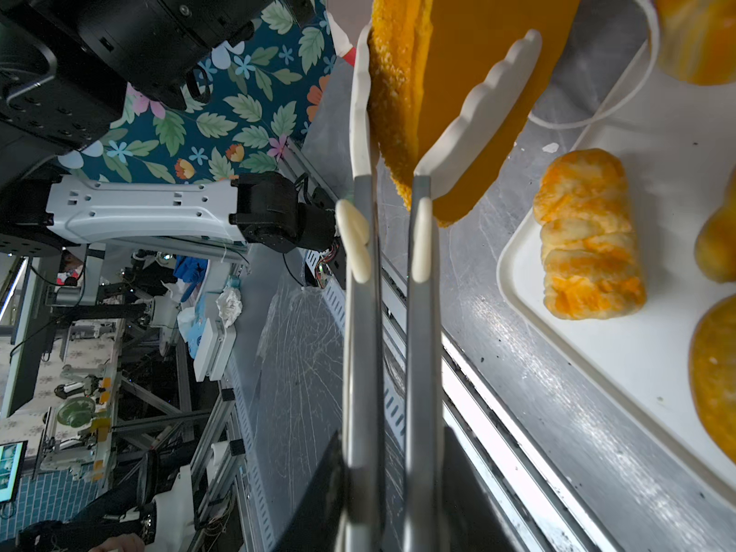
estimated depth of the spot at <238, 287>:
83.3 centimetres.
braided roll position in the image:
<588, 233>
